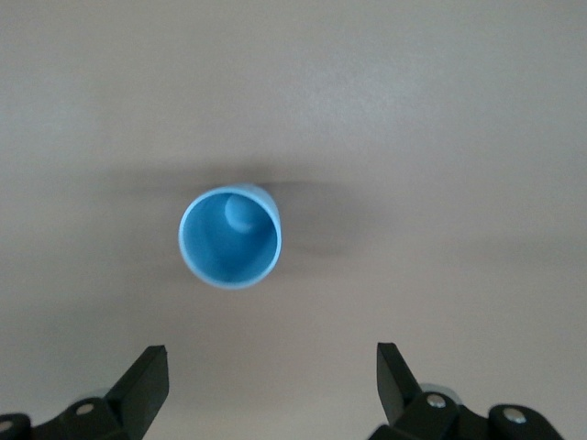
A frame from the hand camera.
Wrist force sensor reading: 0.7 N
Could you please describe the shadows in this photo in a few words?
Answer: Soft and diffuse
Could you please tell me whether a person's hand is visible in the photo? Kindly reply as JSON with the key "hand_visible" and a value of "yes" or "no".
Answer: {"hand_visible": "no"}
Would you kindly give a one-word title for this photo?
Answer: Cup
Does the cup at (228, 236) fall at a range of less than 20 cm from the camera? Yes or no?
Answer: No
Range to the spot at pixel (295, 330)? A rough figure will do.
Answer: 40 cm
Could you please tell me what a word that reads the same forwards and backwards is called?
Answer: A palindrome
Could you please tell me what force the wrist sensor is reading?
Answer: 0.7 N
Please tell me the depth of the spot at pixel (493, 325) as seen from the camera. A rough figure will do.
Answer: 39 cm
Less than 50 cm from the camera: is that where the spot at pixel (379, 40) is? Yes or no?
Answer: Yes
